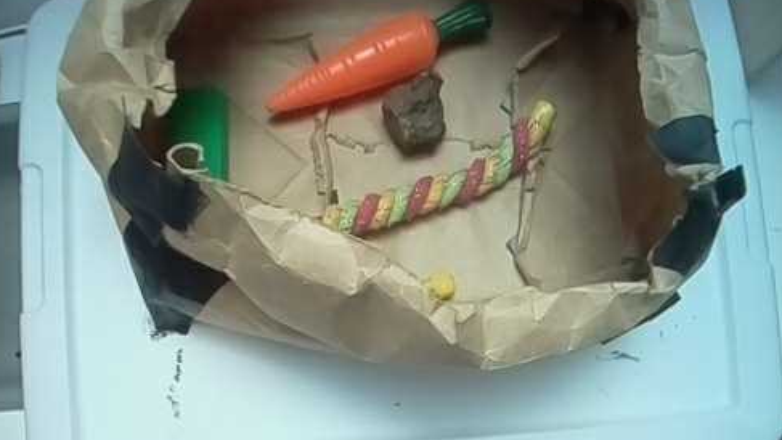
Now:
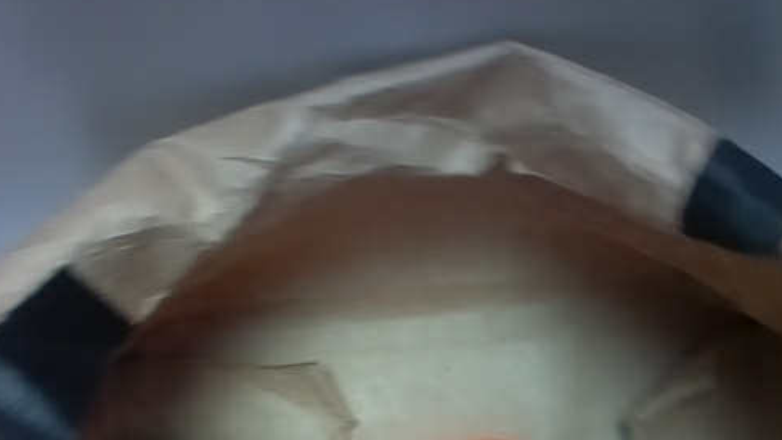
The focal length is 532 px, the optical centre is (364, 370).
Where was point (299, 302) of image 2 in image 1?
[302, 2]
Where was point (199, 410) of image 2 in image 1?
[232, 73]
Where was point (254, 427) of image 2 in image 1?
[270, 83]
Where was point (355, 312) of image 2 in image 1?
[339, 9]
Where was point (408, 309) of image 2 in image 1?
[374, 7]
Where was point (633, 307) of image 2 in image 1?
[518, 9]
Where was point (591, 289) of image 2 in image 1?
out of view
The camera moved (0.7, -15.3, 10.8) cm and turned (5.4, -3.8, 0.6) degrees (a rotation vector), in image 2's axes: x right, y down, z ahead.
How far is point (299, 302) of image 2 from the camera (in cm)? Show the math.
Same point in image 1: (302, 2)
Lens distortion: too large to triangulate
Depth: about 19.7 cm
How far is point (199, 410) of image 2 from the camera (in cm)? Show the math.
Same point in image 1: (232, 73)
Lens distortion: too large to triangulate
Depth: about 20.0 cm
